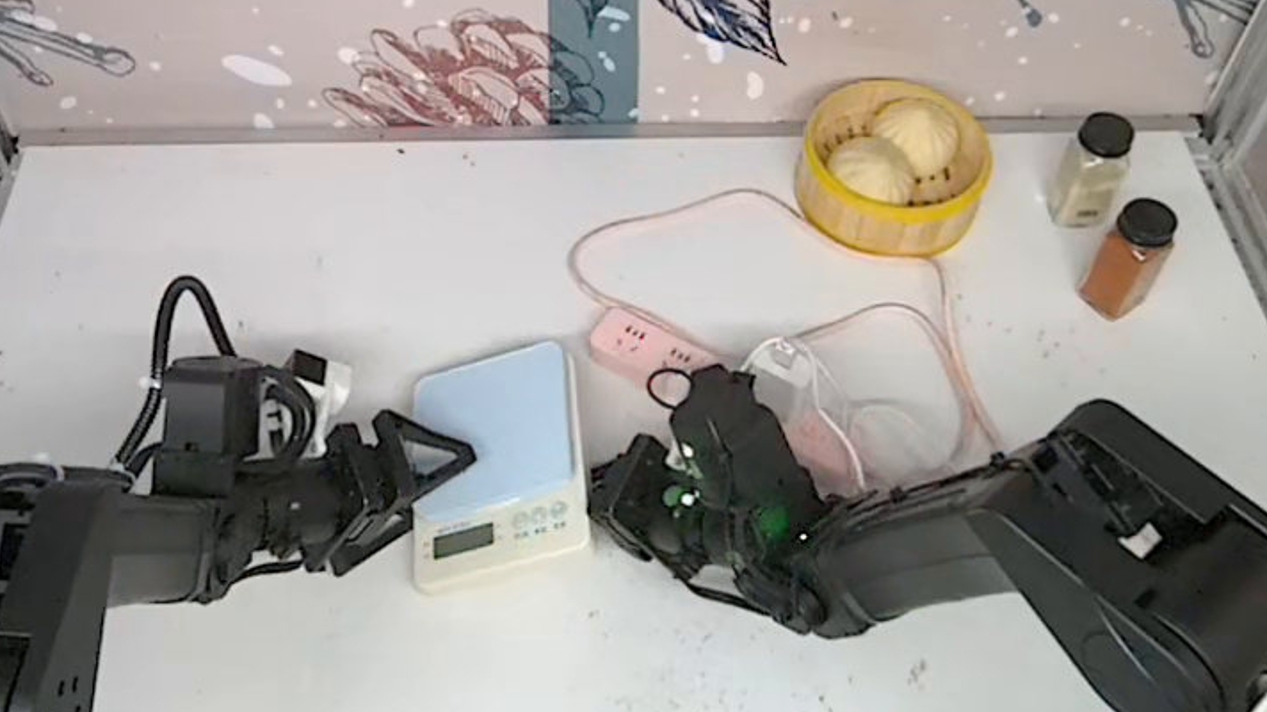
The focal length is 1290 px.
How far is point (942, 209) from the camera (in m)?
1.111
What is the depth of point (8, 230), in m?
1.179
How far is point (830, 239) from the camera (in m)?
1.137
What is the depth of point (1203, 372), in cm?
106.3
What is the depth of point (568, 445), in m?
0.928
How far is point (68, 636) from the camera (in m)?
0.501
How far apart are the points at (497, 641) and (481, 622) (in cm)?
1.8
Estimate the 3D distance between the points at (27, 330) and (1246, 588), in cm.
92.3
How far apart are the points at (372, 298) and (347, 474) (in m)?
0.272
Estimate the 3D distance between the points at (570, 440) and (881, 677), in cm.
26.8
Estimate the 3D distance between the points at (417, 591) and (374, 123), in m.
0.504
